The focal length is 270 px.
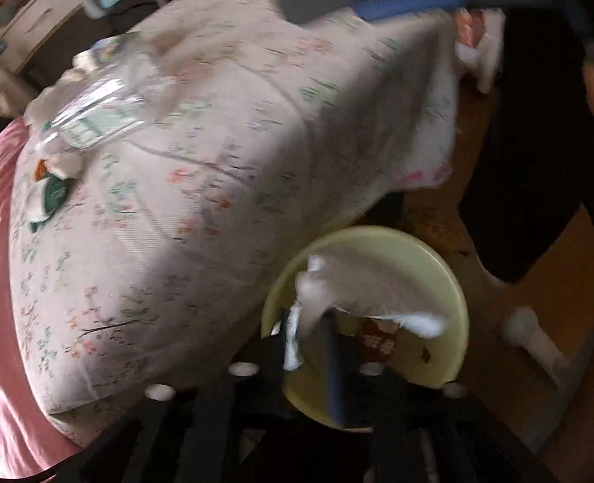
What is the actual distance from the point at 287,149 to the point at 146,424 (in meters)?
0.140

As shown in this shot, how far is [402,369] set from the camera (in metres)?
0.349

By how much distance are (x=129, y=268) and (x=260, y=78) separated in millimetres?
145

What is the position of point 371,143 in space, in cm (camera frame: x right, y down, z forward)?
(6.6, -8.7, 22.5)

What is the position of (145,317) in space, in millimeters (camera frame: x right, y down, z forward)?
(-94, 46, 146)

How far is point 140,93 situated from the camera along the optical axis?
0.152m

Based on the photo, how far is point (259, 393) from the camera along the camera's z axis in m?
0.070

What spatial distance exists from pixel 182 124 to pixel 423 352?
1.243 ft

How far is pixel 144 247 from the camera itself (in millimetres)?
134

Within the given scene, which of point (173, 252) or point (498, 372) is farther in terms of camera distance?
point (498, 372)

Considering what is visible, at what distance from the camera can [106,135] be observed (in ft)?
0.568

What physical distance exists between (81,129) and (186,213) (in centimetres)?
13.9

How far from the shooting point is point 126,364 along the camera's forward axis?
0.518ft

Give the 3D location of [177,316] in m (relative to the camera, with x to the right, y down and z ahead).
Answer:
(-0.085, 0.052, 0.175)

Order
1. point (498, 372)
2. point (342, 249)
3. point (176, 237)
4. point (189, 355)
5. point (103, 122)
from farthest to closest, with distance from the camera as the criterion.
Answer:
point (498, 372)
point (342, 249)
point (189, 355)
point (103, 122)
point (176, 237)

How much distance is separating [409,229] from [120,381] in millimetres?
511

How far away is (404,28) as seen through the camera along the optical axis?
0.153m

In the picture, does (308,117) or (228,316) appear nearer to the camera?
(308,117)

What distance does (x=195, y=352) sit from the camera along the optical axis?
0.796ft

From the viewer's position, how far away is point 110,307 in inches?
5.09

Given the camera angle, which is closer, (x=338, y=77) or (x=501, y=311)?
(x=338, y=77)

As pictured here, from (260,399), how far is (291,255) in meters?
0.218

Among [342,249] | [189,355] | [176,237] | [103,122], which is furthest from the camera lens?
[342,249]
